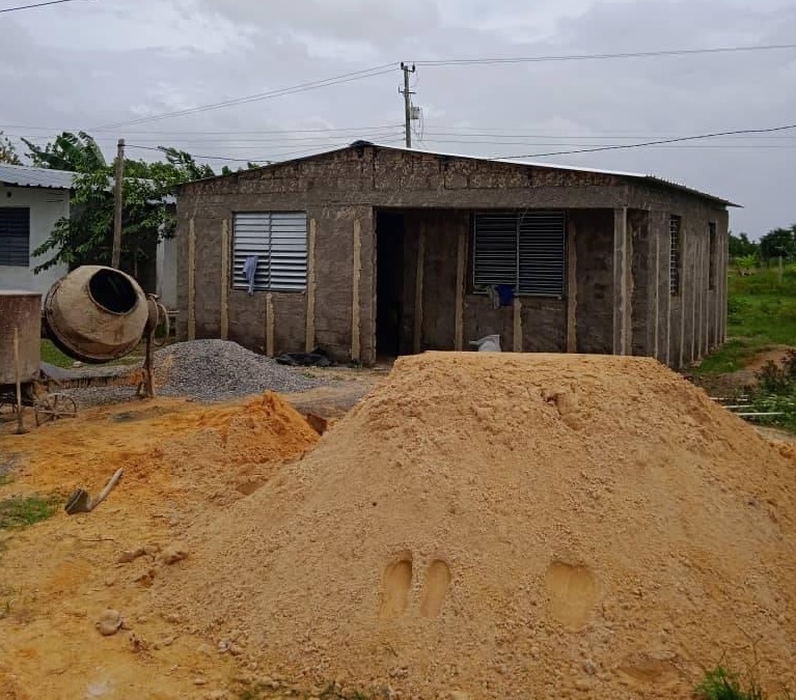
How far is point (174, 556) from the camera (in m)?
5.410
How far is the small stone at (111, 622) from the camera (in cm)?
484.8
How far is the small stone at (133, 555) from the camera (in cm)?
577.7
